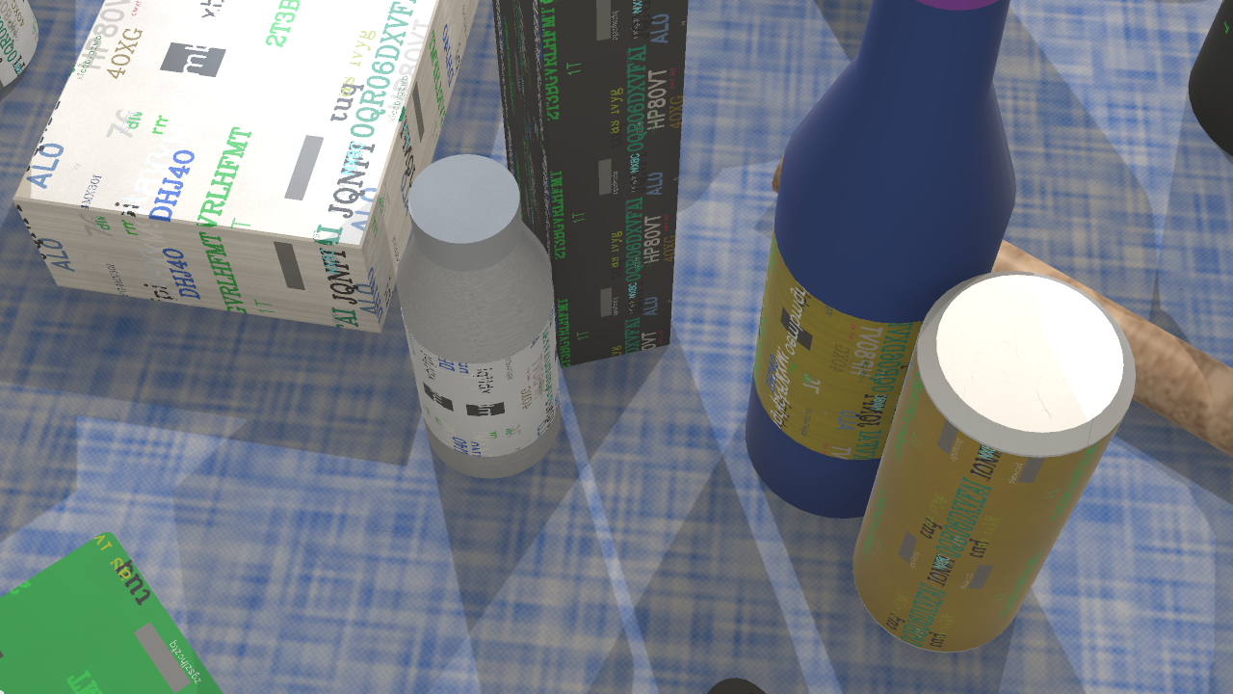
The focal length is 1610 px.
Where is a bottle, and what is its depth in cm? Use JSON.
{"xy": [479, 319], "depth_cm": 44.6}
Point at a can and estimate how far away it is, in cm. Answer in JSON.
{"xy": [988, 455], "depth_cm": 38.4}
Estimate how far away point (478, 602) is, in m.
0.50
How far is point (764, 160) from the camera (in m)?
0.59
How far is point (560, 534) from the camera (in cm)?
51.1
